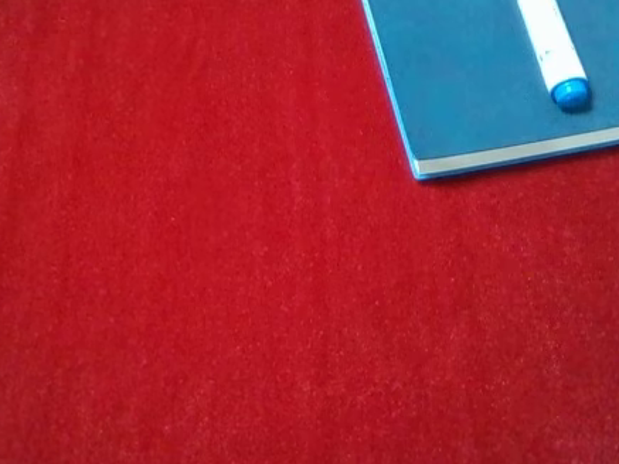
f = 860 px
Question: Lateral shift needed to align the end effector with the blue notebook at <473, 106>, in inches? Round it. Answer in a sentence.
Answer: Lining my fingers up with the blue notebook at <473, 106> takes a sideways move of 3 in to the right.

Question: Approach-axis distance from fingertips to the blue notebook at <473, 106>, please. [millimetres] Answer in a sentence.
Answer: The approach-axis offset between the TCP and the blue notebook at <473, 106> is 266 mm.

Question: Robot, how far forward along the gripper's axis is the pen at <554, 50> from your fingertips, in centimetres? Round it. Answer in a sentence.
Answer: Looking down the gripper's axis, the fingertips are behind the pen at <554, 50> by 27 cm.

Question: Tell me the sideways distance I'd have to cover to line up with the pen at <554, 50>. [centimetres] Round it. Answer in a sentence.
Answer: The side offset from the fingertips to the pen at <554, 50> works out to 12 cm to the right.

